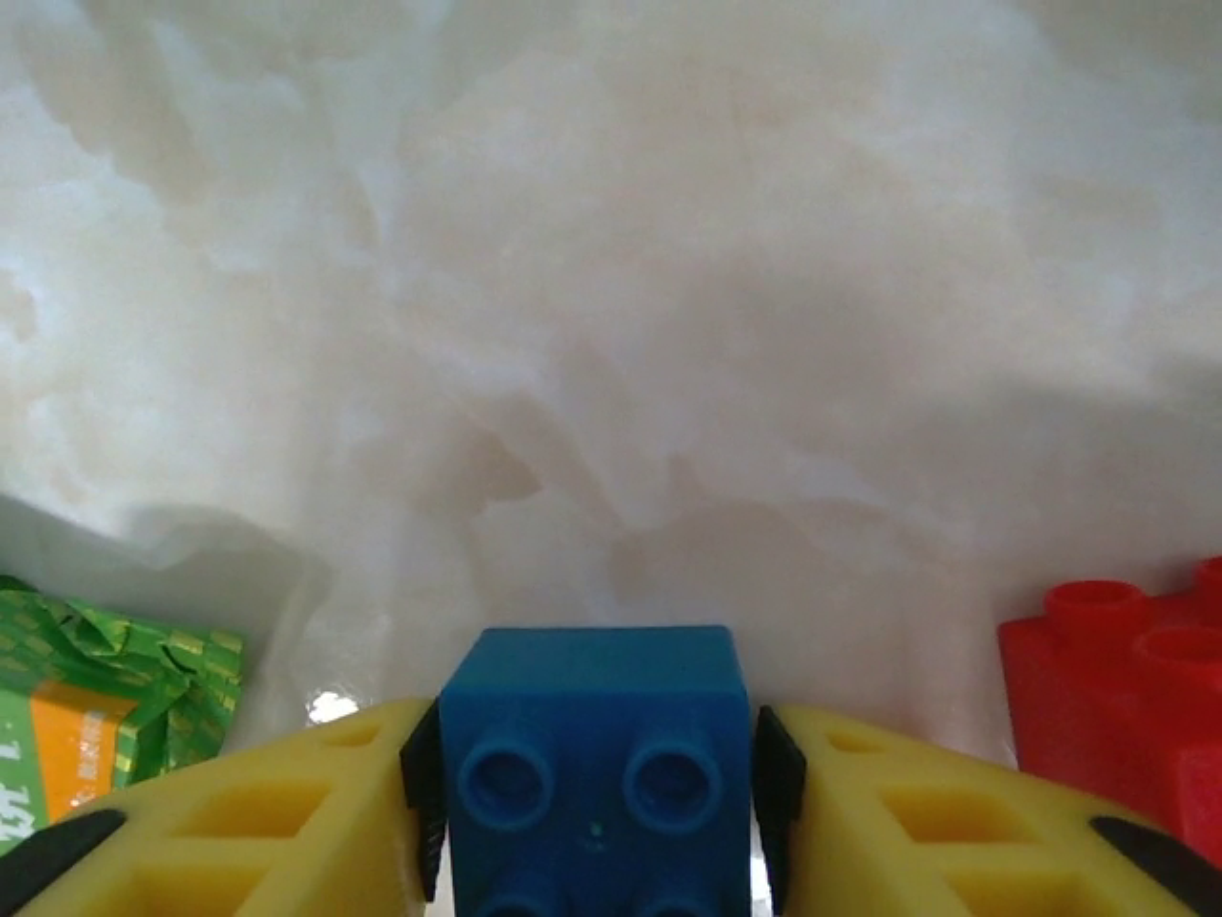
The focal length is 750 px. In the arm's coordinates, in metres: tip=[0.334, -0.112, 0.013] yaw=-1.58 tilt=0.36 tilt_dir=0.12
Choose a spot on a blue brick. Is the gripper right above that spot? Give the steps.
Blue brick: at (592, 765)
Spot straight below the gripper: (604, 739)
Gap right in the picture ≈ -0.001 m
Gap up in the picture ≈ 0.006 m (measured parallel to the ground, though from here the point appears below the landing spot)
Picture right, in the arm's axes = (cos(yaw), sin(yaw)) = (cos(-1.58), sin(-1.58)) = (-0.009, -1.000)
Picture up, in the arm's axes = (-sin(yaw), cos(yaw)) = (1.000, -0.009)
Move = gap right × picture right + gap up × picture up = -0.001 × (-0.009, -1.000) + 0.006 × (1.000, -0.009) = (0.006, 0.001) m
Goal = tip + move = (0.334, -0.112) + (0.006, 0.001) = (0.340, -0.111) m
Distance to move = √(0.006² + 0.001²) = 0.006 m
Lined up (within 0.02 m)? 0.006 < 0.02, so yes
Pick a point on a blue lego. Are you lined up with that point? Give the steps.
Blue lego: at (590, 698)
Spot straight below the gripper: (604, 739)
Gap right in the picture ≈ -0.001 m
Gap up in the picture ≈ 0.012 m
Picture right, in the arm's axes = (cos(yaw), sin(yaw)) = (cos(-1.58), sin(-1.58)) = (-0.009, -1.000)
Picture up, in the arm's axes = (-sin(yaw), cos(yaw)) = (1.000, -0.009)
Move = gap right × picture right + gap up × picture up = -0.001 × (-0.009, -1.000) + 0.012 × (1.000, -0.009) = (0.012, 0.001) m
Goal = tip + move = (0.334, -0.112) + (0.012, 0.001) = (0.346, -0.111) m
Distance to move = √(0.012² + 0.001²) = 0.012 m
Lined up (within 0.02 m)? 0.012 < 0.02, so yes
